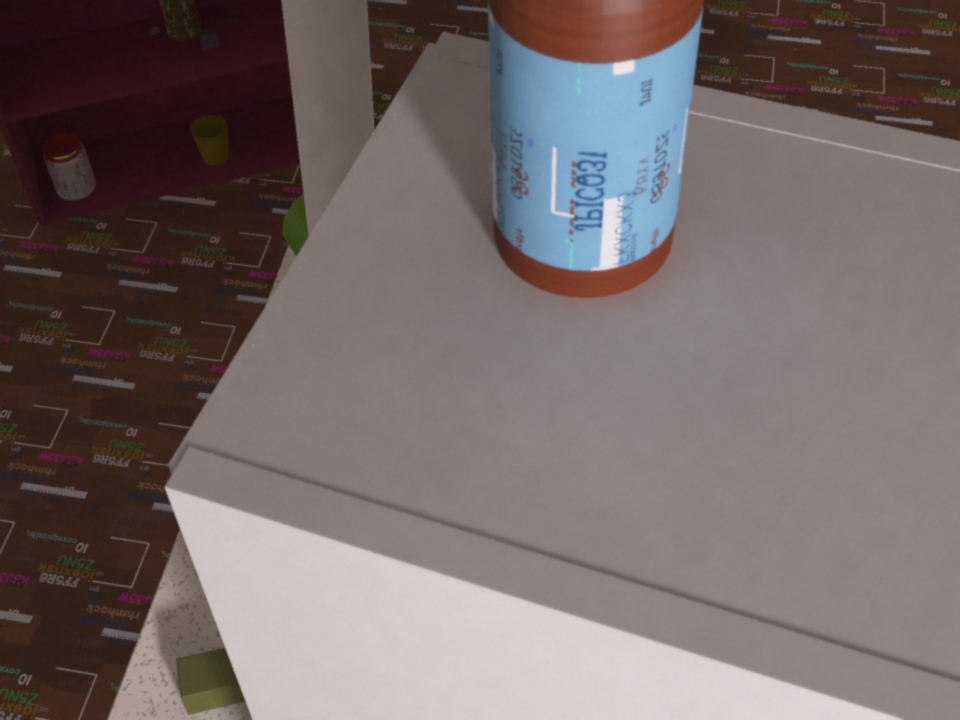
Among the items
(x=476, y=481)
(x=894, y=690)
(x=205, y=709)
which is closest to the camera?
(x=894, y=690)

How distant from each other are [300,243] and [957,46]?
228.7 cm

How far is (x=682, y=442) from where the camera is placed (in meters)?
0.45

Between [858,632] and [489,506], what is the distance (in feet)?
0.40

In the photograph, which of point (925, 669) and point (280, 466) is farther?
point (280, 466)

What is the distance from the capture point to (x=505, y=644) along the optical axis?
43.8cm

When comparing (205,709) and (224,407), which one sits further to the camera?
(205,709)

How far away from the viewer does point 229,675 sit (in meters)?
0.97

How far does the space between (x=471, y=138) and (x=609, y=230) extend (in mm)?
106

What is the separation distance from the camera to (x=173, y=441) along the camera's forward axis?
231.0 centimetres

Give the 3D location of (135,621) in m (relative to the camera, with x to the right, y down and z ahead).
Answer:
(-0.543, 0.412, 2.093)

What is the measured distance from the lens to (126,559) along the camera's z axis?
2164mm

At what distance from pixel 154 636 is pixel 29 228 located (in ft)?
5.93

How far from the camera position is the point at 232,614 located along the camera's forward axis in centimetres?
50.1

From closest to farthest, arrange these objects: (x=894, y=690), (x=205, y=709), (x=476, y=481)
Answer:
(x=894, y=690), (x=476, y=481), (x=205, y=709)

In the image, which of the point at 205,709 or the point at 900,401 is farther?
the point at 205,709

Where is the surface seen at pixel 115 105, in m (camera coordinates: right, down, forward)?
(-0.753, -0.526, 2.741)

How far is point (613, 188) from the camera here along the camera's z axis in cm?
44.5

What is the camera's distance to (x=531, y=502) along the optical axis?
432mm

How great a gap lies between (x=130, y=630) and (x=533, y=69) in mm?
1836

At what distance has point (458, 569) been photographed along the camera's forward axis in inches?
16.41

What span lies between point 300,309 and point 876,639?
0.753ft

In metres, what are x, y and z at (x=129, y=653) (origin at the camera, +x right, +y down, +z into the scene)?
(-0.544, 0.455, 2.058)
